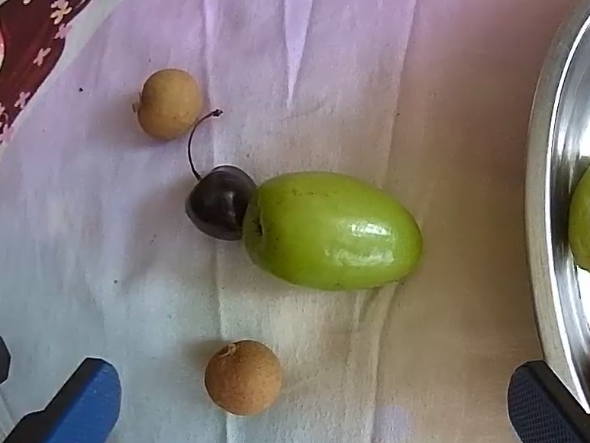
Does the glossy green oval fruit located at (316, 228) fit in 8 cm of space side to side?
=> yes
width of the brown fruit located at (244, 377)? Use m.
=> approximately 0.025 m
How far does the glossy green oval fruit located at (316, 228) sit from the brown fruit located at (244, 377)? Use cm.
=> approximately 5.3 cm
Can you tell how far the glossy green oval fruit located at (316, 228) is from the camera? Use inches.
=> approximately 5.2 in
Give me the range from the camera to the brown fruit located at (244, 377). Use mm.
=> approximately 141 mm
